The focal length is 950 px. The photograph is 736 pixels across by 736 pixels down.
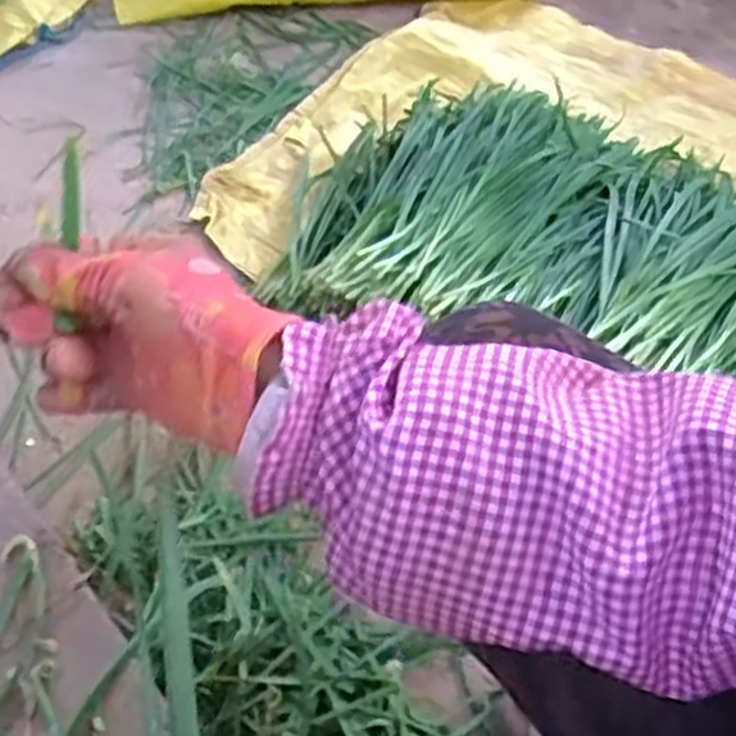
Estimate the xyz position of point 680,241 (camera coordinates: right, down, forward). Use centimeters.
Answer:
(27.8, -11.3, 82.2)

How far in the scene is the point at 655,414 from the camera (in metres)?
0.380

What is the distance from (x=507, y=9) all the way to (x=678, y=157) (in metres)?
0.373

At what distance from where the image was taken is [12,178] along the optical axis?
1.074 meters

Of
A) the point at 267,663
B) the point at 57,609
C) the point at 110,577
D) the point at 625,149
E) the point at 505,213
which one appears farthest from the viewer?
the point at 625,149

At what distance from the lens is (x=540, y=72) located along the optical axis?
114.4cm

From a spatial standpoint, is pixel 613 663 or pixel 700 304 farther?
pixel 700 304

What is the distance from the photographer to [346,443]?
14.80 inches

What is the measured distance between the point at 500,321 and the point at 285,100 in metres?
0.781

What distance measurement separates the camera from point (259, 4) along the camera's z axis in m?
1.225

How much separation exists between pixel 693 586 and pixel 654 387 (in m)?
0.083

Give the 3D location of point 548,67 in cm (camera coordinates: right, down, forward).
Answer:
(22.5, -37.5, 115.2)

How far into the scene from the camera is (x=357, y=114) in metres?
1.077

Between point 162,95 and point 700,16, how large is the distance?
697 mm

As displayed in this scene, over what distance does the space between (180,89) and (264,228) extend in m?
0.265

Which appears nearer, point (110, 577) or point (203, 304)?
point (203, 304)

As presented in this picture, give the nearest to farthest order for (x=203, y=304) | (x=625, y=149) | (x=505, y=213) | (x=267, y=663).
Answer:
1. (x=203, y=304)
2. (x=267, y=663)
3. (x=505, y=213)
4. (x=625, y=149)

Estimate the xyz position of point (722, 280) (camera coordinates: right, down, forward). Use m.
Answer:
(0.301, -0.075, 0.782)

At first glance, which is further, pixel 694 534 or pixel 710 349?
pixel 710 349

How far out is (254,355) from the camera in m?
0.374

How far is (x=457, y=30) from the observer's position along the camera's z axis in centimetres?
119.6

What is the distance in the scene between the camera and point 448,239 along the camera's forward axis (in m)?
0.838

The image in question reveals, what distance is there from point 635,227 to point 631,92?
14.59 inches
